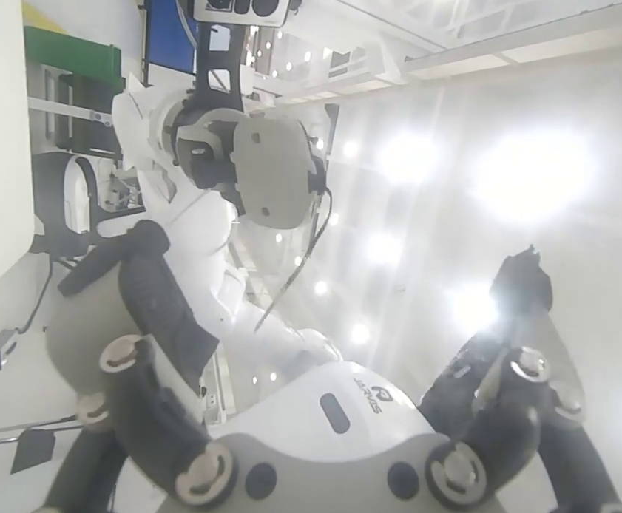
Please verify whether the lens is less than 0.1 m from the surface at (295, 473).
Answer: Yes
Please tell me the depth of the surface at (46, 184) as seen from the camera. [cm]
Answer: The surface at (46, 184) is at a depth of 181.8 cm.
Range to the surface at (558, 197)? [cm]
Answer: Along the camera's viewing axis, the surface at (558, 197) is 228.7 cm out.
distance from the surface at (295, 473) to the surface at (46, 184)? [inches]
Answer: Measured point to point, the surface at (295, 473) and the surface at (46, 184) are 88.0 in apart.
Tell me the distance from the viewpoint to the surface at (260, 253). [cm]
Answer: The surface at (260, 253) appears at a camera distance of 683.5 cm.
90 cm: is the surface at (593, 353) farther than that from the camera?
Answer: Yes
